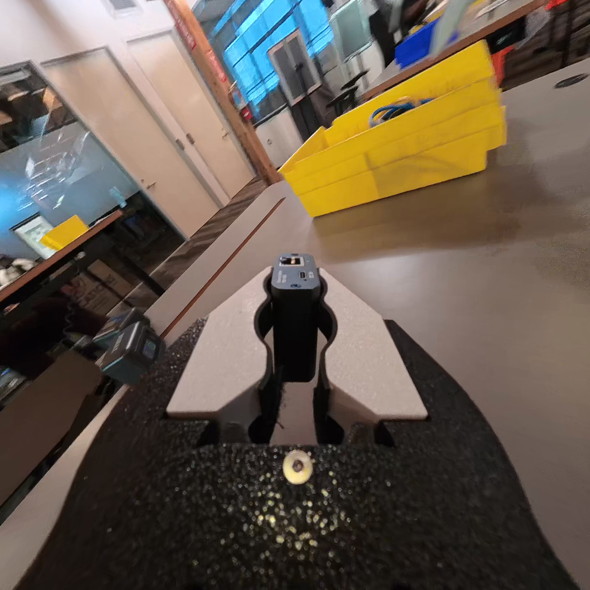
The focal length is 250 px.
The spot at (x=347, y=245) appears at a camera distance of 0.35 m.
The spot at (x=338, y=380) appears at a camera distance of 0.07 m.
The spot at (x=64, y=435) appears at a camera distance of 0.40 m.
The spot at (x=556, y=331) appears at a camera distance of 0.16 m.
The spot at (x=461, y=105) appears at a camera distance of 0.27 m.
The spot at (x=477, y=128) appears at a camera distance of 0.28 m.
